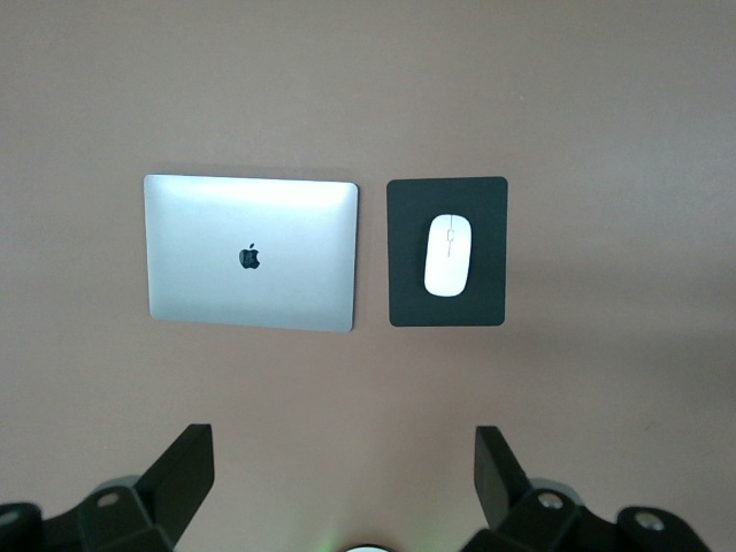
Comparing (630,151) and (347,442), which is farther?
(347,442)

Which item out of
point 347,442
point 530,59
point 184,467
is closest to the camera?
point 184,467

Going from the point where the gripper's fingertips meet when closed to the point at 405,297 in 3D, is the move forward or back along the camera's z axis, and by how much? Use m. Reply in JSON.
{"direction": "forward", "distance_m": 0.477}

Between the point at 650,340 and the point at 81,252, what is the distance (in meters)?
0.842

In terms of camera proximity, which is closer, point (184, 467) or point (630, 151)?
point (184, 467)

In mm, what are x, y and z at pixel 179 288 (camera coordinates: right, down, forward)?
(-283, 10, 656)

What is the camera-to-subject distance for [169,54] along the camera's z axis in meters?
0.603

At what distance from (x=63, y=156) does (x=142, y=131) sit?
0.412 feet

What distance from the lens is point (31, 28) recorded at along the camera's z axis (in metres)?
0.609

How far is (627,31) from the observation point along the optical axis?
561 mm

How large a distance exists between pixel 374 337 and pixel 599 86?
452mm

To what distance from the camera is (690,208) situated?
0.594 meters

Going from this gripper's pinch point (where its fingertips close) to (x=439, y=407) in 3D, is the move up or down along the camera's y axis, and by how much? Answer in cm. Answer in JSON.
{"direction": "down", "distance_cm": 12.8}

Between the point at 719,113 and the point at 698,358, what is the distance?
1.090 feet

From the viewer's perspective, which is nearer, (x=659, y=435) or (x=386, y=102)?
(x=386, y=102)

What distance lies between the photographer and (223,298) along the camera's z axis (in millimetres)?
653

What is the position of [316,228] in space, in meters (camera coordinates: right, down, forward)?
(-0.076, -0.073, 0.622)

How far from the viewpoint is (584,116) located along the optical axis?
1.910 ft

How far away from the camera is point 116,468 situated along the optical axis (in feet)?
2.376

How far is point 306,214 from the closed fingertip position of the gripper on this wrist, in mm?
488

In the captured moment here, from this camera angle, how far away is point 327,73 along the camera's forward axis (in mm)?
594

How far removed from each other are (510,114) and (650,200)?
0.223 metres

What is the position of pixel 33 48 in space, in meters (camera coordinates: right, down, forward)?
(-0.467, -0.321, 0.614)

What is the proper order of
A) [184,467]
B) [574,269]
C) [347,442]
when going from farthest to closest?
[347,442] > [574,269] > [184,467]

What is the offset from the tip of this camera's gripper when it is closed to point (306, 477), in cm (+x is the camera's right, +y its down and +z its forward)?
(-9.3, 25.0, 54.0)

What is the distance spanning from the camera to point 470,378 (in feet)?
2.156

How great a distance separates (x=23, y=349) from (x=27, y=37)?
1.499 feet
